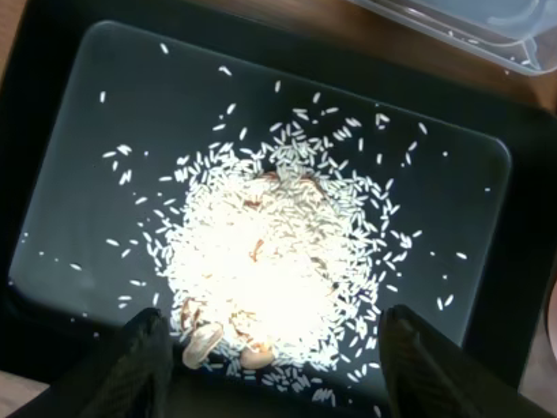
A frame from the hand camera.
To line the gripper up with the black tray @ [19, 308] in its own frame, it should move 5 inches to the left and 4 inches down.
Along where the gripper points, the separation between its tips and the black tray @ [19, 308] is 4 inches.
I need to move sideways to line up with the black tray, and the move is 5 inches to the left.
